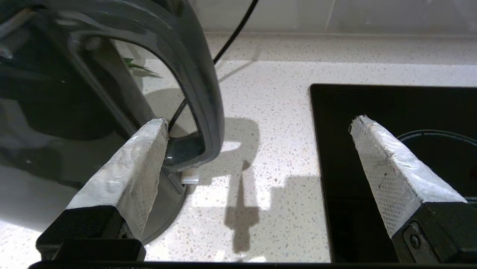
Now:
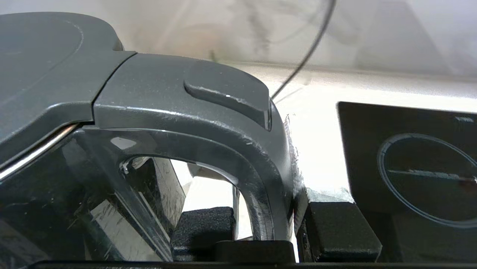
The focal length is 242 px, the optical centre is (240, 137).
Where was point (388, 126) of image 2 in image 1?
[382, 115]
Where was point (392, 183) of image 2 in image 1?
hidden
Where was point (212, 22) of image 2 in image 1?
out of view
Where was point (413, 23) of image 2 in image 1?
out of view
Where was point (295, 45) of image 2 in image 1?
out of view
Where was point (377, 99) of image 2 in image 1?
[364, 72]
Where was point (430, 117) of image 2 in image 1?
[441, 96]
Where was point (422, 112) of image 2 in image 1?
[429, 89]
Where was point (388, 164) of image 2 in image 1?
hidden
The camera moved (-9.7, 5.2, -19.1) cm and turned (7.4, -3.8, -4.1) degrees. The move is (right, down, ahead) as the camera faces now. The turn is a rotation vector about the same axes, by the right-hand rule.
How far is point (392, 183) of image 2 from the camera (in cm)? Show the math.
Same point in image 1: hidden, so can't triangulate
Depth ~ 42.7 cm
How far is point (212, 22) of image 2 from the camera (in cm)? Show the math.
Same point in image 1: out of view, so can't triangulate
Depth ~ 51.1 cm
